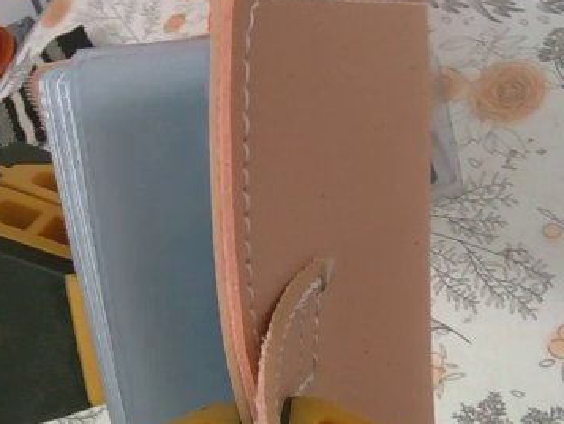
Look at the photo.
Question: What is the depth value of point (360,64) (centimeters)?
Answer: 9.8 centimeters

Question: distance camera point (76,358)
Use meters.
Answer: 0.138 meters

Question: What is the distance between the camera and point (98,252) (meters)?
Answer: 0.090 meters

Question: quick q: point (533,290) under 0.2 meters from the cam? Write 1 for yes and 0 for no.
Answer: 0

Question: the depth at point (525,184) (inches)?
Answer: 13.0 inches

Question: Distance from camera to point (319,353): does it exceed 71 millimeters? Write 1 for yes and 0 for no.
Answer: 1

